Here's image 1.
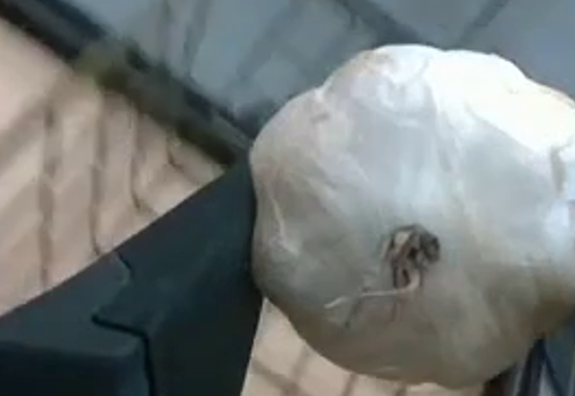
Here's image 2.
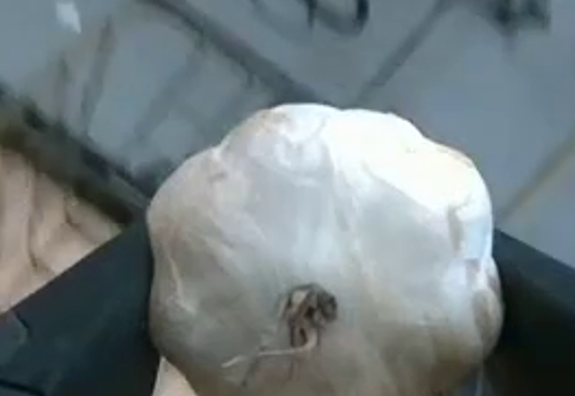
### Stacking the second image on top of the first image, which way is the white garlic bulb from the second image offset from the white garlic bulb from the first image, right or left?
Left.

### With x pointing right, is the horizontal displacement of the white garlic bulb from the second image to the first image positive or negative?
Positive.

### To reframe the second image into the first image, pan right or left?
Left.

